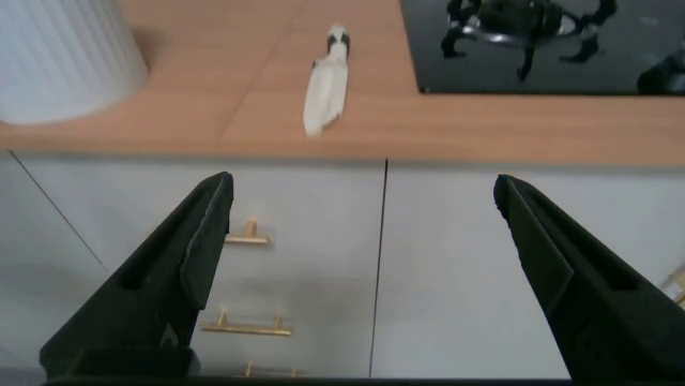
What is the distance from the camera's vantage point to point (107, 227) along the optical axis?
44.7 centimetres

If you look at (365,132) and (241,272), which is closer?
(365,132)

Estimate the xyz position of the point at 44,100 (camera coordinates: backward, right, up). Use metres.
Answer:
(-0.333, -0.283, 0.087)

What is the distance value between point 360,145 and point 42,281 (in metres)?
0.60

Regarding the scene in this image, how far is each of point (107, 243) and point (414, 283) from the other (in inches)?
17.18

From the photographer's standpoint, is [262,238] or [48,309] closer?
[262,238]

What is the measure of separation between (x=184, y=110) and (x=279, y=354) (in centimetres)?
53.2

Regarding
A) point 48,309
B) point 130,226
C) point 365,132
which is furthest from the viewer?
point 48,309

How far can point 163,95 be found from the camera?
1.293 ft

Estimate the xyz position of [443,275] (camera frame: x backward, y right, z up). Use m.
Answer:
(-0.501, 0.148, -0.120)

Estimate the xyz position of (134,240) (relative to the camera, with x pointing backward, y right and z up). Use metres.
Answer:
(-0.467, -0.276, -0.066)

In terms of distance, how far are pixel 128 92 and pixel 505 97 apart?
0.42 m

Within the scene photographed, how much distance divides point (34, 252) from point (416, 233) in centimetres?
54.3

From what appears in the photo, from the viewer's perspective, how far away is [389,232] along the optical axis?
43.0 centimetres

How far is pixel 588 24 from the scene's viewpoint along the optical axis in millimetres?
516

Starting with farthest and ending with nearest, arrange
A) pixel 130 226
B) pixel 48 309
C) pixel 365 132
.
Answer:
1. pixel 48 309
2. pixel 130 226
3. pixel 365 132

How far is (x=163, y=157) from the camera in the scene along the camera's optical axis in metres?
0.35

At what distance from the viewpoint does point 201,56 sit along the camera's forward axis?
47.4 centimetres

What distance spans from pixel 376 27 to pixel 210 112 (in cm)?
30.7

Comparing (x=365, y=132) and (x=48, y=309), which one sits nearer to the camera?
(x=365, y=132)

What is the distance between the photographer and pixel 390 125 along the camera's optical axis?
34.1cm

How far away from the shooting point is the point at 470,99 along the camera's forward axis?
0.38 m

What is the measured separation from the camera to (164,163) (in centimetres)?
35.5
